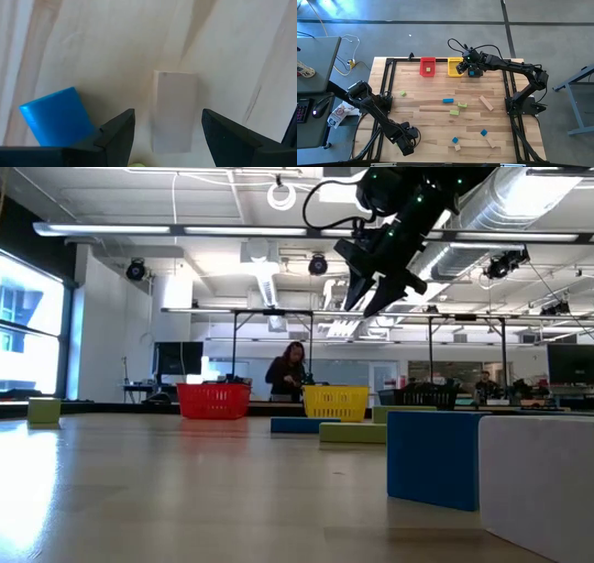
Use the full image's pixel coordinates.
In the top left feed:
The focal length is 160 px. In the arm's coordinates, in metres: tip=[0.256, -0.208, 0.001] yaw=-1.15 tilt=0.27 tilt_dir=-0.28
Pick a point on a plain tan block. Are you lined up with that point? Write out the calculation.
Plain tan block: pixel (174, 112)
Spot straight below the gripper: (168, 112)
Error right in the picture ≈ 0.004 m
Error up in the picture ≈ 0.000 m
Picture right, in the arm's axes = (cos(yaw), sin(yaw)) = (cos(-1.15), sin(-1.15)) = (0.408, -0.913)
Picture up, in the arm's axes = (-sin(yaw), cos(yaw)) = (0.913, 0.408)
Move = error right × picture right + error up × picture up = 0.004 × (0.408, -0.913) + 0.000 × (0.913, 0.408) = (0.002, -0.004) m
Goal = tip + move = (0.256, -0.208) + (0.002, -0.004) = (0.258, -0.212) m
Length of the move = √(0.002² + (-0.004)²) = 0.004 m
Lined up (within 0.02 m)? 0.004 < 0.02, so yes
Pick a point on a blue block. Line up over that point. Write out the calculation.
Blue block: pixel (55, 117)
Spot straight below the gripper: (168, 112)
Error right in the picture ≈ -0.072 m
Error up in the picture ≈ 0.005 m (measured in the arm's xy plane; from this camera angle, the point appears below the landing spot)
Picture right, in the arm's axes = (cos(yaw), sin(yaw)) = (cos(-1.15), sin(-1.15)) = (0.408, -0.913)
Picture up, in the arm's axes = (-sin(yaw), cos(yaw)) = (0.913, 0.408)
Move = error right × picture right + error up × picture up = -0.072 × (0.408, -0.913) + 0.005 × (0.913, 0.408) = (-0.025, 0.068) m
Goal = tip + move = (0.256, -0.208) + (-0.025, 0.068) = (0.231, -0.140) m
Length of the move = √((-0.025)² + 0.068²) = 0.072 m
Already lined up (within 0.02 m)? 0.072 ≥ 0.02, so no
